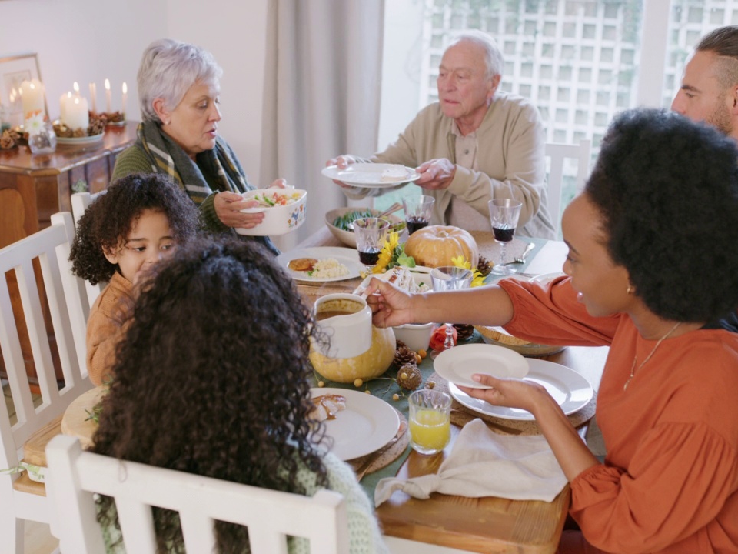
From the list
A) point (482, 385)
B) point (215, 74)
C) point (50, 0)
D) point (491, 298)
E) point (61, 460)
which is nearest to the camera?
point (61, 460)

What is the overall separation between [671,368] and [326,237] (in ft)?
4.66

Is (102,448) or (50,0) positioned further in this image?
(50,0)

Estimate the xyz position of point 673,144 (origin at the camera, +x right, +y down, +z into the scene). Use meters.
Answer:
(0.44, -0.19, 1.17)

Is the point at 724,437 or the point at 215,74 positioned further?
the point at 215,74

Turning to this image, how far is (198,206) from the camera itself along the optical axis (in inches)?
93.2

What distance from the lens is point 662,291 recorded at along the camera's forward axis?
1.19 metres

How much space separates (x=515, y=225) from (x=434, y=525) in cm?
117

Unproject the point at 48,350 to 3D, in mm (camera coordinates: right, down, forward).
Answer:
(-712, 163, 1856)

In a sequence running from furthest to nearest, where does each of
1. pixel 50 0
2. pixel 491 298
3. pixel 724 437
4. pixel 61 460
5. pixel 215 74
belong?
pixel 50 0 → pixel 215 74 → pixel 491 298 → pixel 724 437 → pixel 61 460

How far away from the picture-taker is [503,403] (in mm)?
1374

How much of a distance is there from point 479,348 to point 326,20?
2.41 meters

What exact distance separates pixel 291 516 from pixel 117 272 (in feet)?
3.41

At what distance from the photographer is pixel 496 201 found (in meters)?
2.18

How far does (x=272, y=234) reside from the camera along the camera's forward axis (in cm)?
210

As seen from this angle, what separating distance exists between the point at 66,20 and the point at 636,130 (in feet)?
9.27

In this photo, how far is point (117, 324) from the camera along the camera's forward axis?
1.12 meters

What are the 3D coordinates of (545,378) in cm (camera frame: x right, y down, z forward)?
(35, 20, 161)

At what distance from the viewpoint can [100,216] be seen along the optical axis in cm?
171

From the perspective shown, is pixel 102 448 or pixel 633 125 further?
pixel 633 125

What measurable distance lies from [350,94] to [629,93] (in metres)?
1.23

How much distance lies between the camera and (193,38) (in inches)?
157

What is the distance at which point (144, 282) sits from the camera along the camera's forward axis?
1064mm
